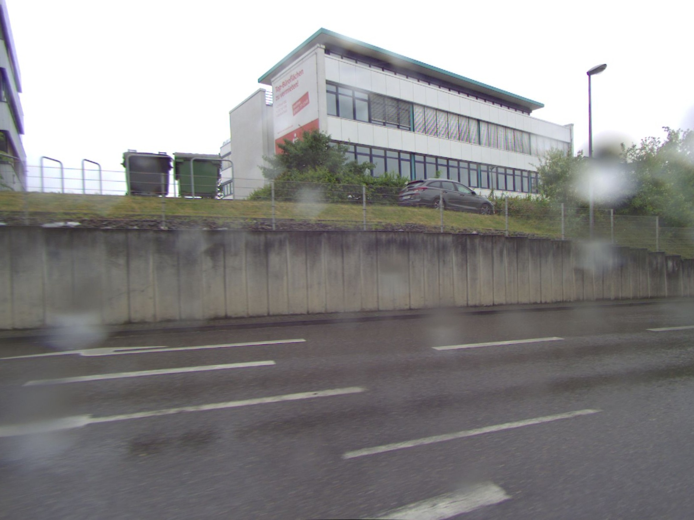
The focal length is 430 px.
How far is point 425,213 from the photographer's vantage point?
14682 mm

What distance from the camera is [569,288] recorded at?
571 inches

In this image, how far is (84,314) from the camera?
9.00 m

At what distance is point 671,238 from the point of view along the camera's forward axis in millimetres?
19524

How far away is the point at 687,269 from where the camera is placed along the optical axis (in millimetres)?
17006

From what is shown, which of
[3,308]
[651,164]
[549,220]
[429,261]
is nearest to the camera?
[3,308]

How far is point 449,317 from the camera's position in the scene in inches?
430

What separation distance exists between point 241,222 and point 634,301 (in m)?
13.6

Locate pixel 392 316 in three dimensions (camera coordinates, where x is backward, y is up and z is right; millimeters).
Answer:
(-11200, -1422, 1204)

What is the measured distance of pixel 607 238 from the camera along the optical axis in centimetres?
1558

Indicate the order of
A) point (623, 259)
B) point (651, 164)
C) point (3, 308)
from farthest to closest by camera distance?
point (651, 164), point (623, 259), point (3, 308)

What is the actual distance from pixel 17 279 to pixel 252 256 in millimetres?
4576

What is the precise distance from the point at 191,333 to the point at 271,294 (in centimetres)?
201

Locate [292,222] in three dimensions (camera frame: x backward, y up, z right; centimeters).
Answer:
(-1115, 94, -142)

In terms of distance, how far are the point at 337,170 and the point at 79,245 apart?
13165mm

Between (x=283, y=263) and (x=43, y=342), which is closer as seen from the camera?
(x=43, y=342)

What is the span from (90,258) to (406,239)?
7639 mm

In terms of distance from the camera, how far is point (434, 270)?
40.6 feet

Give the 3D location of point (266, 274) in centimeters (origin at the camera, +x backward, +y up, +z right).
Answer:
(-1049, -34, -196)

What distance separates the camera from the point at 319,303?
11.0m

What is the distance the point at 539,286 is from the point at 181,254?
11040 mm

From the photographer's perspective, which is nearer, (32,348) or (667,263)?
(32,348)

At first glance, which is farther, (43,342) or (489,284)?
(489,284)
